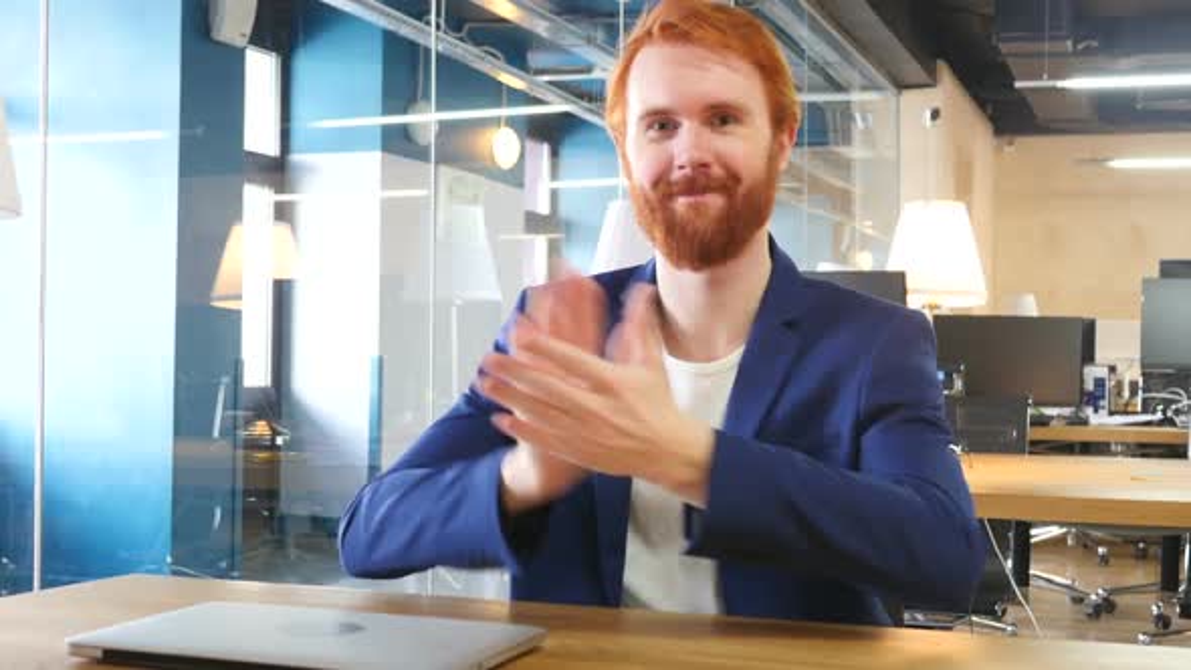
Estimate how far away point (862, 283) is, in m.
4.715
